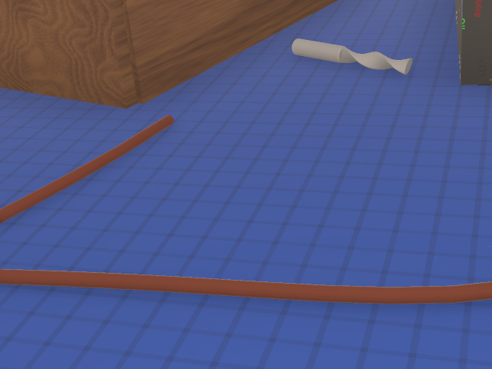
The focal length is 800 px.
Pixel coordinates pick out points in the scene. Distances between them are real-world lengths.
The distance separating the point at (181,40) and the point at (263,287) is roughly 221 millimetres.
A straight line from the point at (290,241) to the point at (466,21) would be 167 millimetres long.
In this photo, of the point at (185,25) and the point at (300,295), the one closer to the camera is the point at (300,295).
The point at (121,60) lies at roughly 401 millimetres from the camera.
Seen from the camera, the point at (466,21) lies further off than the point at (290,241) by about 103 millimetres.
